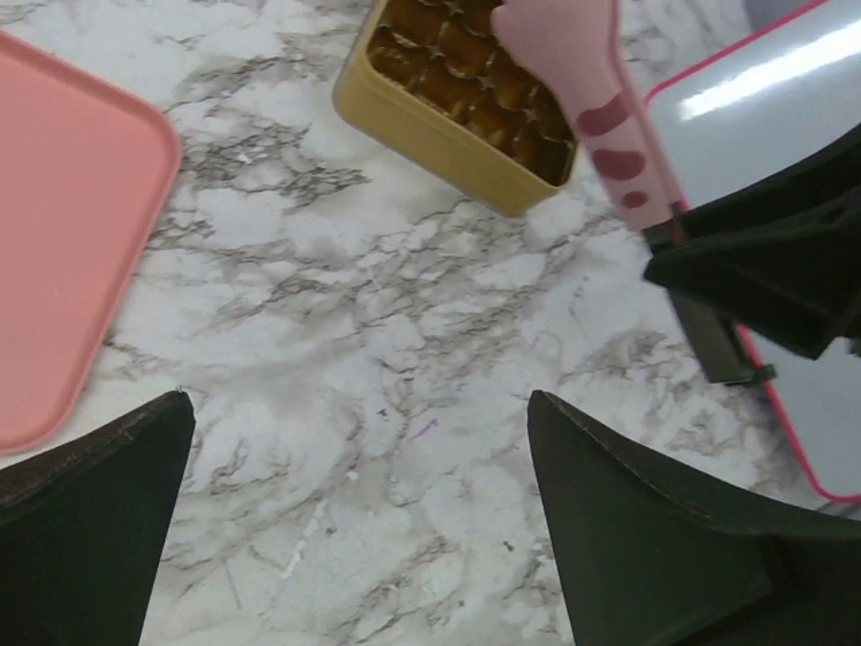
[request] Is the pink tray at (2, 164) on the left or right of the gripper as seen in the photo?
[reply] left
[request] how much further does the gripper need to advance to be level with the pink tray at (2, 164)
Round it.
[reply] 8 in
